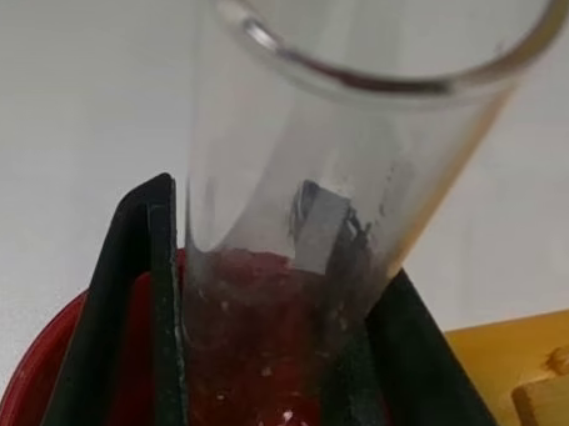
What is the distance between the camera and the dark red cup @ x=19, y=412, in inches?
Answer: 5.4 inches.
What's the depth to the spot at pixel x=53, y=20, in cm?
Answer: 28.0 centimetres.
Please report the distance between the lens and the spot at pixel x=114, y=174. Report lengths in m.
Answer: 0.255 metres.
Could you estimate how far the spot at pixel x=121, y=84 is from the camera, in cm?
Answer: 26.9 centimetres.
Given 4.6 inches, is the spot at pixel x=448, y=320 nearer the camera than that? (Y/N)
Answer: N.
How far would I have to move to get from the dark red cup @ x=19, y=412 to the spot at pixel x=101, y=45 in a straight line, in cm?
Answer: 16.8 centimetres.
